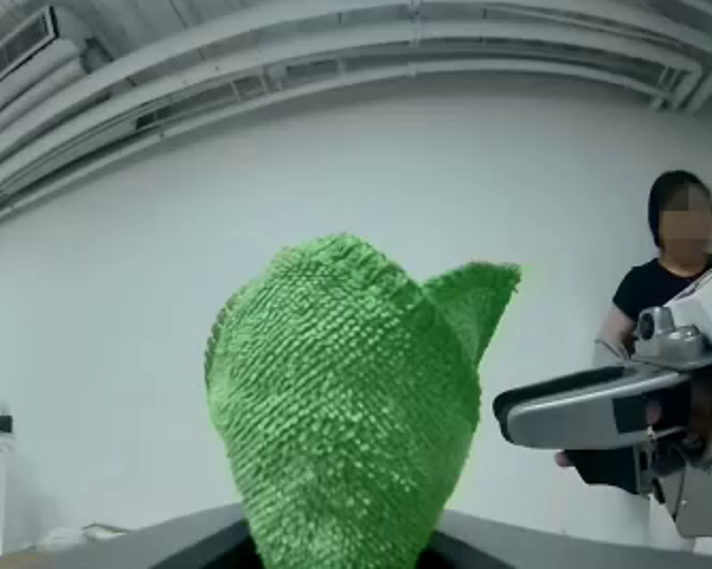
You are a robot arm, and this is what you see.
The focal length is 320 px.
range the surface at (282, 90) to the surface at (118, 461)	1828 millimeters
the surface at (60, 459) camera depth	1025 millimeters
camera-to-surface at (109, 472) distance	1000 millimeters
